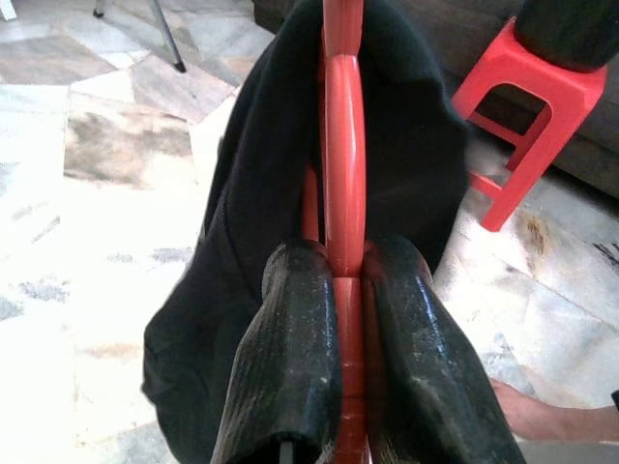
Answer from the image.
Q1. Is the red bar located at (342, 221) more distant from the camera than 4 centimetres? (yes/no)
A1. Yes

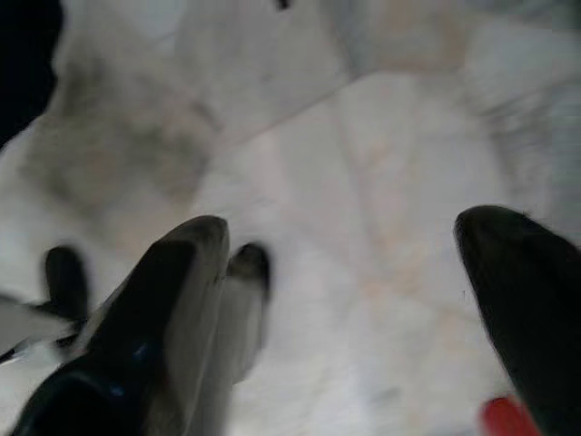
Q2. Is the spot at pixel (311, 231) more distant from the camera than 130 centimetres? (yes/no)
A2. No

